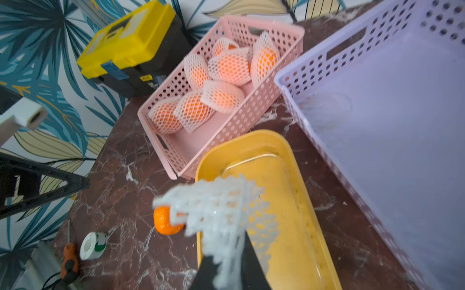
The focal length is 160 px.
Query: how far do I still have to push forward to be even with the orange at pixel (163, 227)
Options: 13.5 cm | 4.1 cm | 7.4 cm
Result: 13.5 cm
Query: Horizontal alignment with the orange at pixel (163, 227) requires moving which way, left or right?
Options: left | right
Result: left
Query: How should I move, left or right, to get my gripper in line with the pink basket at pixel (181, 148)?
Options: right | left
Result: left
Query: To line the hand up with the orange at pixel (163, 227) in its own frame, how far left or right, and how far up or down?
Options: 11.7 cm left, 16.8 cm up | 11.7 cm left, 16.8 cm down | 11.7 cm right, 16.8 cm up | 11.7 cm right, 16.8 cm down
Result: 11.7 cm left, 16.8 cm down
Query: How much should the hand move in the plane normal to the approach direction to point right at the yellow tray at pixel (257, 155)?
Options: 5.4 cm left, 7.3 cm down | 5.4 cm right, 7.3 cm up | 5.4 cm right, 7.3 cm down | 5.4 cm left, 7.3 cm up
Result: 5.4 cm right, 7.3 cm down
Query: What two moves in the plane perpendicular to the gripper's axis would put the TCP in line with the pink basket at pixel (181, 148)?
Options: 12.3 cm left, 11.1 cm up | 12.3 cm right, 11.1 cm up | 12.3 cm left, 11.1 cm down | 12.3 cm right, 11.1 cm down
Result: 12.3 cm left, 11.1 cm down
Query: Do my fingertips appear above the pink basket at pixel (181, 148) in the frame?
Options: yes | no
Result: no
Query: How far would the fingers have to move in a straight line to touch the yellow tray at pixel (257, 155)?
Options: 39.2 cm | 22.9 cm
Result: 22.9 cm
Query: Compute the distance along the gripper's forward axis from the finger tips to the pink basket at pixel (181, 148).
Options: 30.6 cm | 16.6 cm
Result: 30.6 cm
